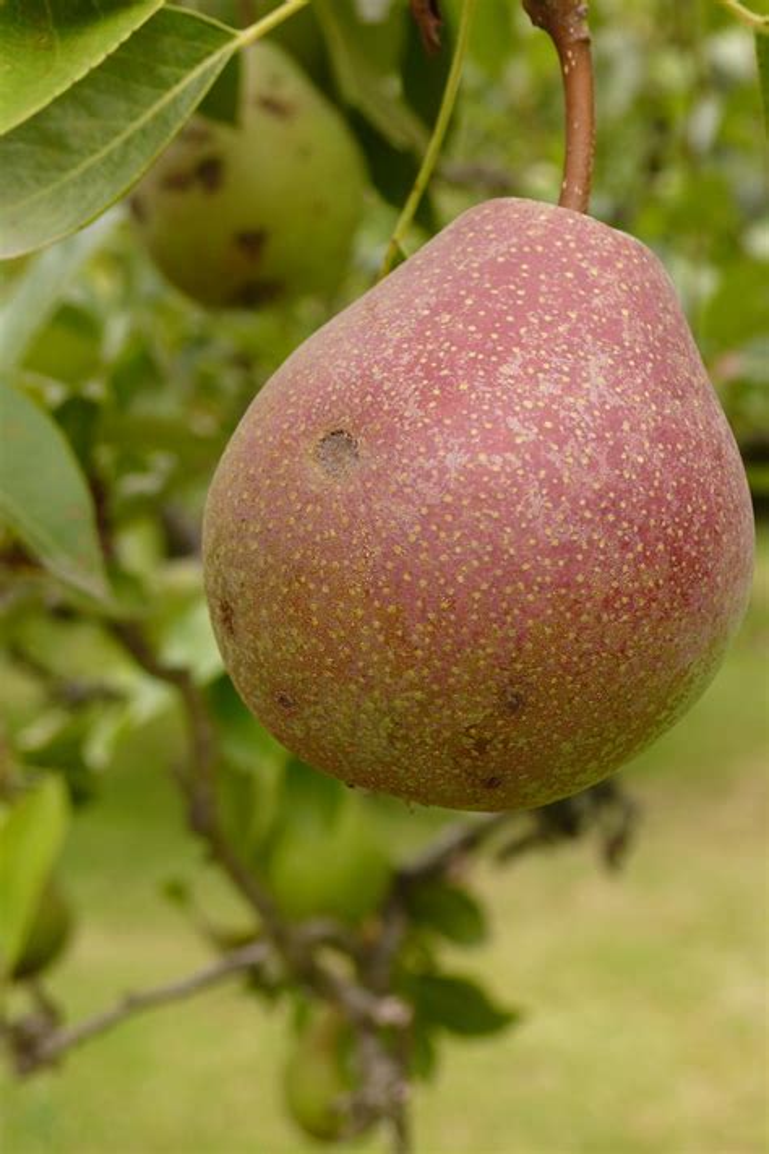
Let me know whether the green unripe fruit at (x=255, y=195) exceeds 20 millimetres in width. Format: JSON -> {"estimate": true}
How far from the camera would you say the green unripe fruit at (x=255, y=195) is? Measure in millimeters. Roughly is fine. Format: JSON -> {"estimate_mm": 573}
